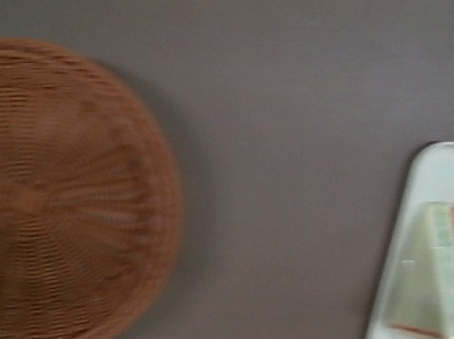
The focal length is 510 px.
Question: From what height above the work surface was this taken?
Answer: Around 50.3 centimeters

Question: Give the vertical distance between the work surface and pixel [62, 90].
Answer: Around 2.3 centimeters

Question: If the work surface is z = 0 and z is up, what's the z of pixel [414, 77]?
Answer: Around 0.0 centimeters

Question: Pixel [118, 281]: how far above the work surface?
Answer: Around 2.6 centimeters

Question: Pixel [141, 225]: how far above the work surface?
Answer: Around 2.1 centimeters

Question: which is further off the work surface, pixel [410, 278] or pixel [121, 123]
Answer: Pixel [121, 123]

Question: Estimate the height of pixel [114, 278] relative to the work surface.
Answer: Around 2.2 centimeters

